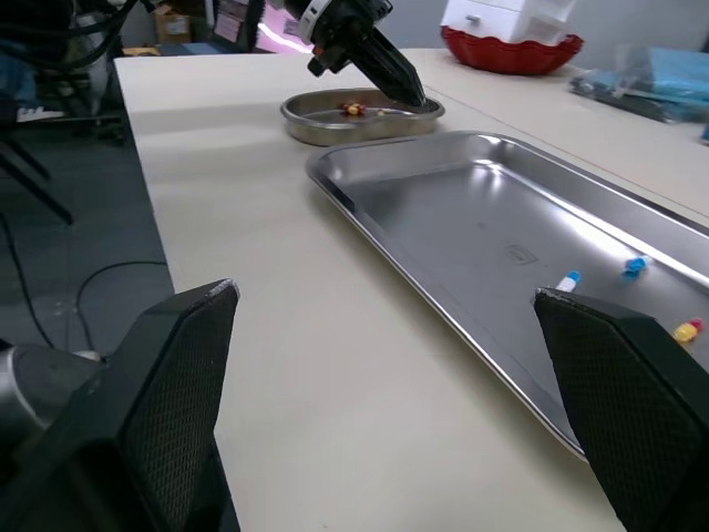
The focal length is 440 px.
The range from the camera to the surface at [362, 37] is 0.355 metres.
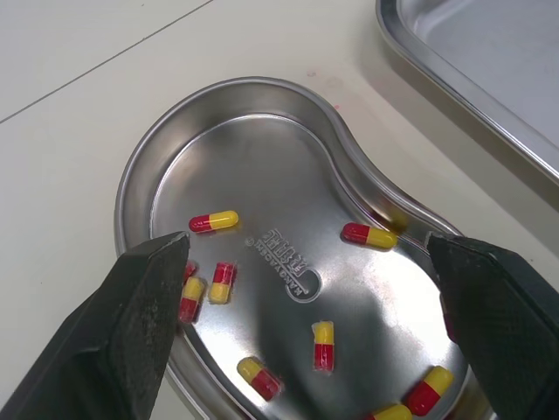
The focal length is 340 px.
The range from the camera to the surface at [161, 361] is 0.076 metres.
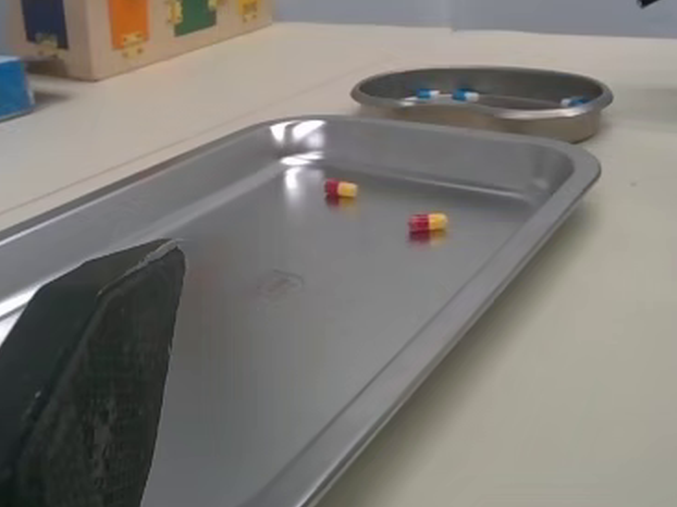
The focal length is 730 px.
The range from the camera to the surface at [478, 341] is 0.256 metres.
